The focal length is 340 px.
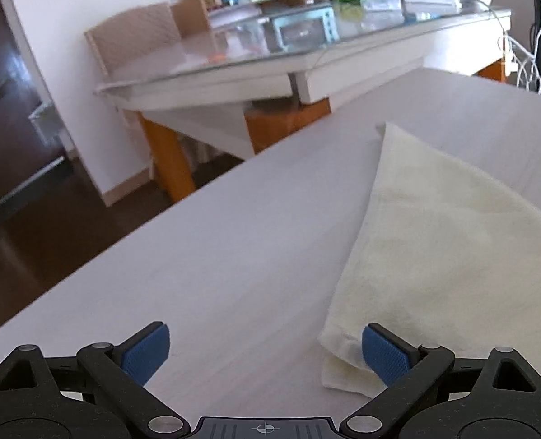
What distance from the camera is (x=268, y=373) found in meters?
0.16

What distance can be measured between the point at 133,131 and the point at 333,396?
5.669 feet

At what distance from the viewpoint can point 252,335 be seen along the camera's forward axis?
186 mm

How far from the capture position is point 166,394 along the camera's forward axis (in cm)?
16.5

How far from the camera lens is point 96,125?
153.0 cm

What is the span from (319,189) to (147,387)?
20.4 cm

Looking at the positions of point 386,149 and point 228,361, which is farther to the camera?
point 386,149

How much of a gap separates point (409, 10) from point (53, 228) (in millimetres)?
2058

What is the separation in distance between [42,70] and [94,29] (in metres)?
0.34

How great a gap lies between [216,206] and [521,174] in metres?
0.28

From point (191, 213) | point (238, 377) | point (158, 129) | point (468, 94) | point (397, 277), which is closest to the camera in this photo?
point (238, 377)

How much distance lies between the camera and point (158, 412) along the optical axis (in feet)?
0.20

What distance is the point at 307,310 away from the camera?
191 millimetres

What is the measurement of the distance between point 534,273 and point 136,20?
1.67 metres

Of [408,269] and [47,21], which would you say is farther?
[47,21]

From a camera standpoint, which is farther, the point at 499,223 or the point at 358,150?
the point at 358,150

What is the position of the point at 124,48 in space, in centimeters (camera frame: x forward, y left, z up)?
(129.1, 65.1, 79.4)

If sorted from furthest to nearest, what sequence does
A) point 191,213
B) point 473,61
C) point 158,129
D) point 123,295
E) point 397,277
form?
point 158,129
point 473,61
point 191,213
point 123,295
point 397,277

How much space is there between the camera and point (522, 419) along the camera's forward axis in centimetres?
4.5

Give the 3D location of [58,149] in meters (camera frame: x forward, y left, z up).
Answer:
(2.576, 1.899, 0.673)

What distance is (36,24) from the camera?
111.6 cm

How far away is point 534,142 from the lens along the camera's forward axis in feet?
0.88

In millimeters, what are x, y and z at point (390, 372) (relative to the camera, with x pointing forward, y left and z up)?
(110, -45, -56)
